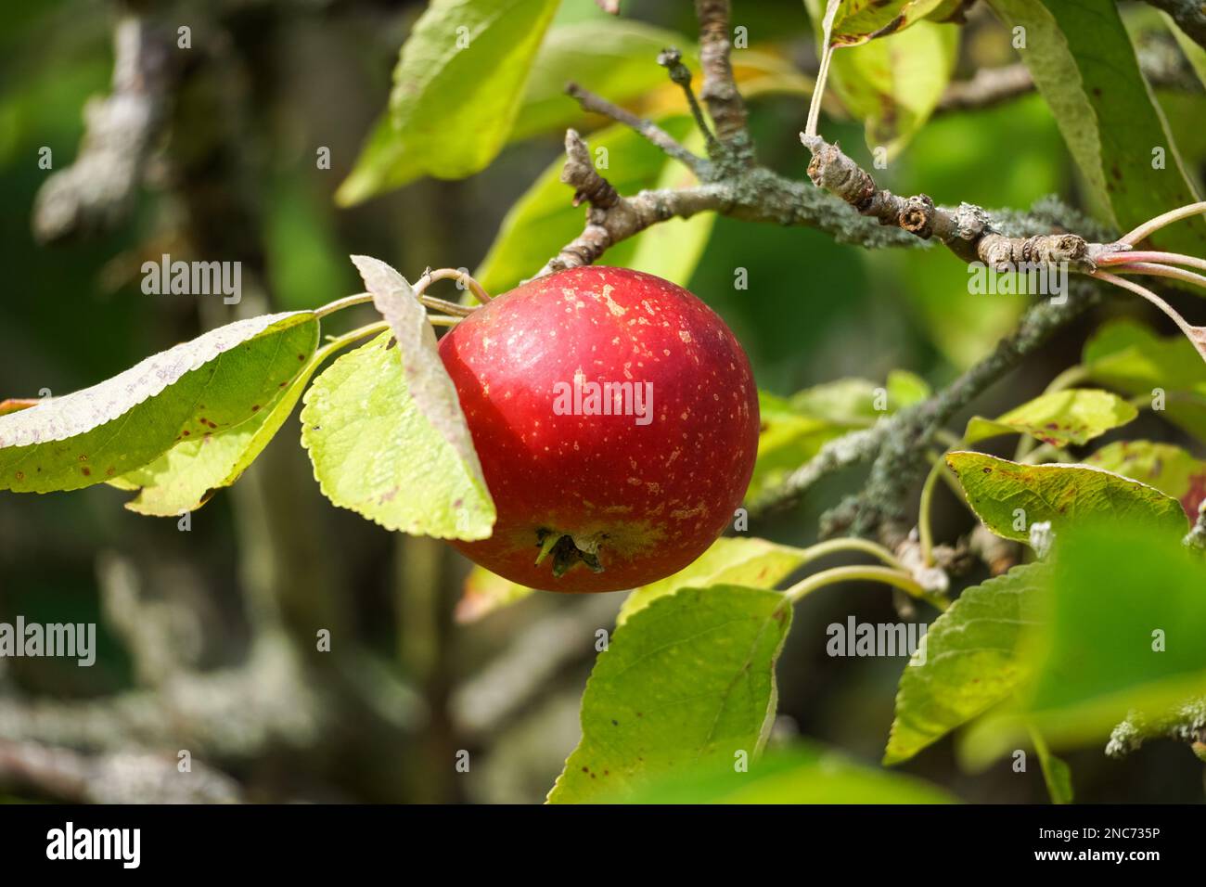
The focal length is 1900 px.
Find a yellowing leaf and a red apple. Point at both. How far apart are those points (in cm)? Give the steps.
Yellowing leaf: at (1056, 494), depth ≈ 37.8 cm
Red apple: at (602, 426), depth ≈ 35.6 cm
Difference in the image plane ≈ 9.1 cm
Depth difference = 37.8 - 35.6 = 2.2 cm
Distance = √(difference in the image plane² + depth difference²) = √(9.1² + 2.2²) = 9.4 cm
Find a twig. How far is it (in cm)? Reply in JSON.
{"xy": [944, 221], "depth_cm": 38.4}
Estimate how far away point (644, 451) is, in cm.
35.9
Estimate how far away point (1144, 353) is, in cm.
47.5
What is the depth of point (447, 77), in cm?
48.6
